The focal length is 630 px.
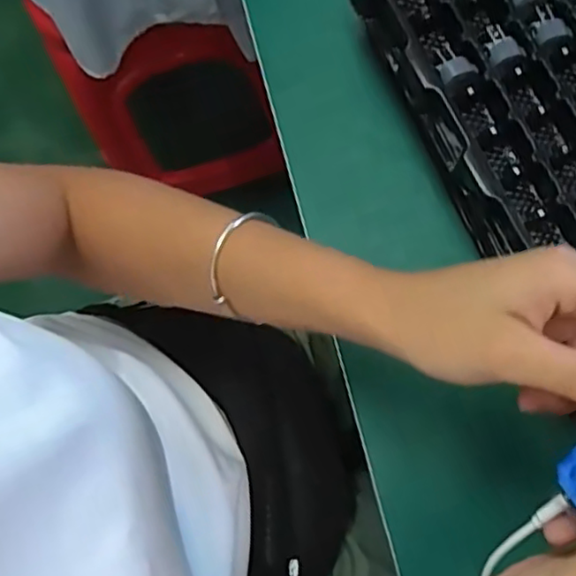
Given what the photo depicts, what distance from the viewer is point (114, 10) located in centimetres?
71.8

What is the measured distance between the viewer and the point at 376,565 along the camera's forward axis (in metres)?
0.523

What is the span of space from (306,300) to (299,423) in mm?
355

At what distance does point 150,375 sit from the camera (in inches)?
16.97

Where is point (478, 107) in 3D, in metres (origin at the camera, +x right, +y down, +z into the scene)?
(0.136, -0.126, 0.428)

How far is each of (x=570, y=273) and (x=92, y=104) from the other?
0.849 meters

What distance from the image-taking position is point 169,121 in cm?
100.0

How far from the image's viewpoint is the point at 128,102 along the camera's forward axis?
3.170 ft

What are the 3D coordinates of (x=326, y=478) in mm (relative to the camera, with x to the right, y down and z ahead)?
(43, 190, 620)

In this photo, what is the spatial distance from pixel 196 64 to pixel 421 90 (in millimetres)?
570

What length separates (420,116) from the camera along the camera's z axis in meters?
0.430

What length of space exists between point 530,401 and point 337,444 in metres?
0.371

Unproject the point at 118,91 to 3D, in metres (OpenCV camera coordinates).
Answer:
(-0.226, -0.275, 0.950)

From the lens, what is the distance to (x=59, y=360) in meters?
0.279

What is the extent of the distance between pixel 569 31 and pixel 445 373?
0.292 metres

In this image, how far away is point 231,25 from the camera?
75.2 centimetres

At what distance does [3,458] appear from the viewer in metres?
0.233

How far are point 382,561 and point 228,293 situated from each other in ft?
1.027
